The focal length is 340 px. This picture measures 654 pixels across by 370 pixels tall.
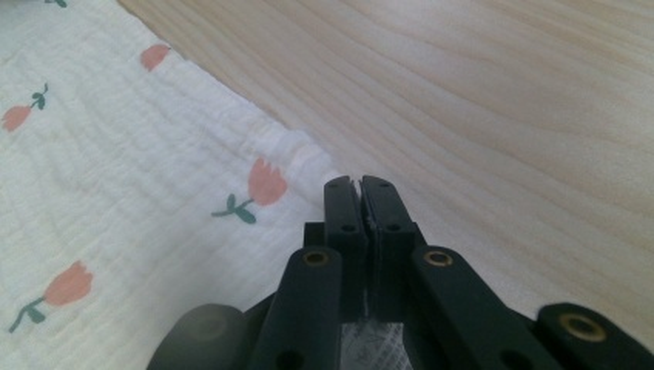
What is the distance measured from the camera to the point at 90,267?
0.123m

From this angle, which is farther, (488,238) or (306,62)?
(306,62)

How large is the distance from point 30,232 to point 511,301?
0.177 metres

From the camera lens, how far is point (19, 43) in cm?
19.2

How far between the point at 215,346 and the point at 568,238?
10.4cm

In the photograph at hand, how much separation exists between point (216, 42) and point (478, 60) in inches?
4.78

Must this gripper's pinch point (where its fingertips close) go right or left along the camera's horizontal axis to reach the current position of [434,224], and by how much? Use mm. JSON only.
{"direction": "right", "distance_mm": 26}

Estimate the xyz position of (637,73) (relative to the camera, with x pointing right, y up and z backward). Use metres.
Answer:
(0.113, 0.040, -0.121)

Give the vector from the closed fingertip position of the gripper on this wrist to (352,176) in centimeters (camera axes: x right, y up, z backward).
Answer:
(0.0, 0.9, -0.6)

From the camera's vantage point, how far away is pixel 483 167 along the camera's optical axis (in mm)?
115

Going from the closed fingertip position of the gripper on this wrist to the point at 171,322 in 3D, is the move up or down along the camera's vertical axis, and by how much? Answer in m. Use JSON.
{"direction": "down", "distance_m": 0.033}

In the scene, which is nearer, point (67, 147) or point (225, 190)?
point (225, 190)

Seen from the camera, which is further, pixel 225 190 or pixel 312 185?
pixel 225 190

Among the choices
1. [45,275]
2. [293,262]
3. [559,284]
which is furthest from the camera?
[45,275]

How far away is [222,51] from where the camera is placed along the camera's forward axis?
161 mm

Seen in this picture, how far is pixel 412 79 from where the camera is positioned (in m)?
0.136

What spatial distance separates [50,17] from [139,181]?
146mm

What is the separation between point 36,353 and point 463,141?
0.537 ft

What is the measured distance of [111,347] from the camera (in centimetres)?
11.0

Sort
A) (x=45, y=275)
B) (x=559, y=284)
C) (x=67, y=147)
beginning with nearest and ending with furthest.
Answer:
(x=559, y=284)
(x=45, y=275)
(x=67, y=147)

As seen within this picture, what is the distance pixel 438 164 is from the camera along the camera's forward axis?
11.8cm

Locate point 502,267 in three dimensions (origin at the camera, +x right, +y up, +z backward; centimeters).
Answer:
(5.3, -2.5, -10.1)

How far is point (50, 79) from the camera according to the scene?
17.4 centimetres

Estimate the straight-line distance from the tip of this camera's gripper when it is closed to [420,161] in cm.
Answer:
3.0

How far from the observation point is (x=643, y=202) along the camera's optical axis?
10.2cm

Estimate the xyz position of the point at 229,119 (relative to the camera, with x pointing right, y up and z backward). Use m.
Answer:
(-0.041, 0.028, -0.143)

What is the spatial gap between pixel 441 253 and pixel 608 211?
0.232 feet
